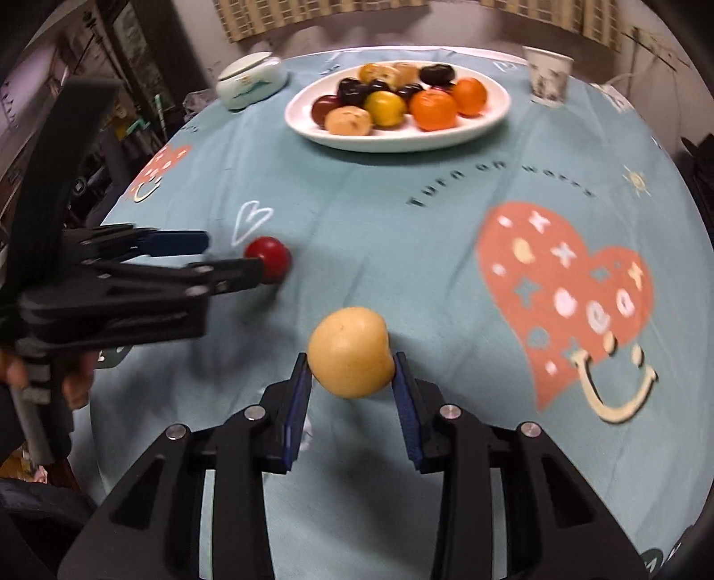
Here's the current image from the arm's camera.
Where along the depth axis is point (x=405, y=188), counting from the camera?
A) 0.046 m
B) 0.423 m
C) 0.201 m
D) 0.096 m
C)
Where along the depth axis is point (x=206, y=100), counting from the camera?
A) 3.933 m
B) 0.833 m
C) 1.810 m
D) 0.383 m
B)
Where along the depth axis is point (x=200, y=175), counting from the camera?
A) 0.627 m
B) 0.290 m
B)
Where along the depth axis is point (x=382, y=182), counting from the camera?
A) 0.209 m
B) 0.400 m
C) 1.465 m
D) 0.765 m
A)
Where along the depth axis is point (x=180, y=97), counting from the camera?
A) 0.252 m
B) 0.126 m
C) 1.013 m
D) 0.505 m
C)
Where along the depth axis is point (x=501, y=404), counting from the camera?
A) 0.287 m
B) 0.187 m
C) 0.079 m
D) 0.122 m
D)
